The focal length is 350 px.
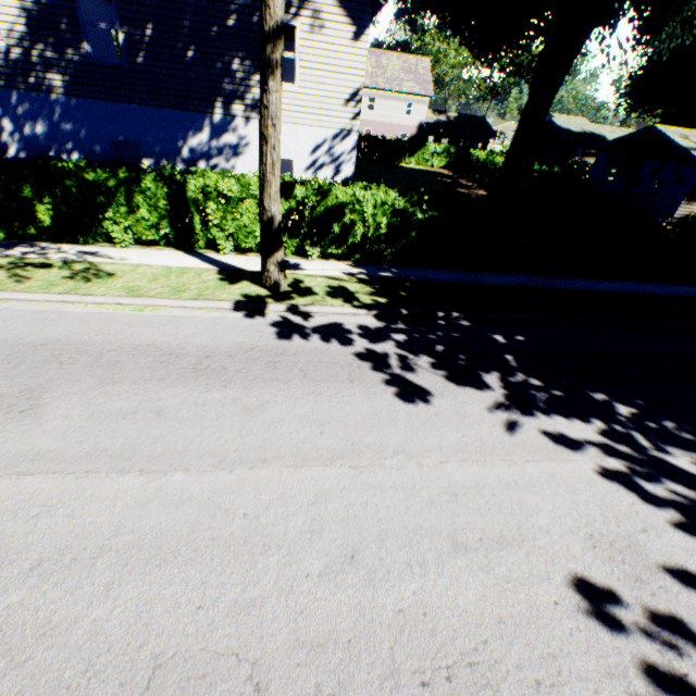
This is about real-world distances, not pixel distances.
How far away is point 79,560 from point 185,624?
1325 millimetres

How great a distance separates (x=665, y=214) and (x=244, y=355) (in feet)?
111

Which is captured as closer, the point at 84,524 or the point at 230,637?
the point at 230,637

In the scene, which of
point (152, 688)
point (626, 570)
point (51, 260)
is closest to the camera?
point (152, 688)

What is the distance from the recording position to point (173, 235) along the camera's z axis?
1018 cm

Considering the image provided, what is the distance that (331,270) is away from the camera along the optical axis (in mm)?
10430

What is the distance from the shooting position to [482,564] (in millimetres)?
3934

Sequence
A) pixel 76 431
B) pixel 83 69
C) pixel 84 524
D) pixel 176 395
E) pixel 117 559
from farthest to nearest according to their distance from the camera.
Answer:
pixel 83 69 → pixel 176 395 → pixel 76 431 → pixel 84 524 → pixel 117 559

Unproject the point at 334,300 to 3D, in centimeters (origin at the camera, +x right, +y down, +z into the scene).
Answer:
(-34, -119, 877)

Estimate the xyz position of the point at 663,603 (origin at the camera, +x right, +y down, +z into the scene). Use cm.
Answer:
(346, 280, 381)

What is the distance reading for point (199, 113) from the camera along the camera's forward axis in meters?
11.2

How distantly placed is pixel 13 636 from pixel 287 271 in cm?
850

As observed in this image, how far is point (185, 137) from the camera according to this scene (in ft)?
37.7

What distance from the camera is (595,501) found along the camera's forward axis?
480 cm

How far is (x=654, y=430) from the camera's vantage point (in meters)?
6.17

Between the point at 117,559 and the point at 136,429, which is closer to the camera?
the point at 117,559

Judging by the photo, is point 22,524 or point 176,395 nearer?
point 22,524

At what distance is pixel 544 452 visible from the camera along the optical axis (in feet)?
17.8

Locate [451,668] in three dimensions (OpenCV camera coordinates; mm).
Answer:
(942, 2905, 3156)

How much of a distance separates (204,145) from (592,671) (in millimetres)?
14732

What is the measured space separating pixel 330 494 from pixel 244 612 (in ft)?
4.95

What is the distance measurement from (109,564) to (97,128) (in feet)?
43.0

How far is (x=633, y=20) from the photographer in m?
13.7
